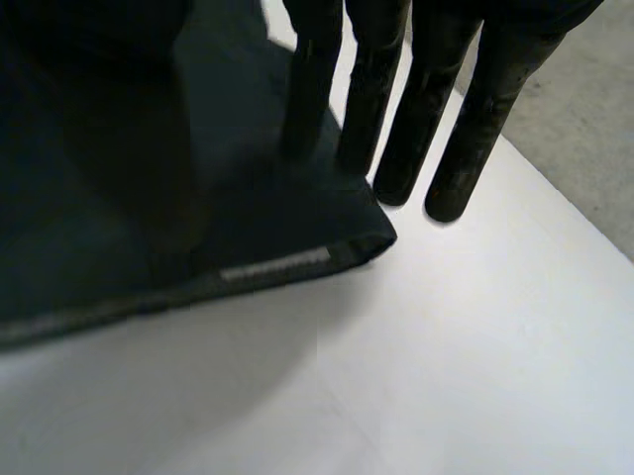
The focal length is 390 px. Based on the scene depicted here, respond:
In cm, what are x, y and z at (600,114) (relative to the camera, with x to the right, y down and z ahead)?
(38.5, -16.1, 51.7)

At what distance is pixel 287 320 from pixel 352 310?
42 mm

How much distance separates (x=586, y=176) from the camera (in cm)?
55.0

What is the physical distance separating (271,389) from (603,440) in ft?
0.832

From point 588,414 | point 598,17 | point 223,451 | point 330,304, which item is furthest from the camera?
point 598,17

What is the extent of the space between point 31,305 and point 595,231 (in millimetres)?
647

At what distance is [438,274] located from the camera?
0.279m

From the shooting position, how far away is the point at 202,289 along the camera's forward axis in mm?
174

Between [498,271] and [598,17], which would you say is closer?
[498,271]

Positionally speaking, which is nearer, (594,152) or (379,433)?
(379,433)

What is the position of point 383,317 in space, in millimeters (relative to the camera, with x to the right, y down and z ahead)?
(41, 48, 226)

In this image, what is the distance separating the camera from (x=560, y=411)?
262 millimetres

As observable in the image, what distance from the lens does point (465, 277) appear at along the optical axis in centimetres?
29.5

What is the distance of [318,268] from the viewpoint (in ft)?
0.710

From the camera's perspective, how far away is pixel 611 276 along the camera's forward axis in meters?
0.466

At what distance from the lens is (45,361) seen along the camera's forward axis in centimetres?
13.4

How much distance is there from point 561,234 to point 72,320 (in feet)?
1.651
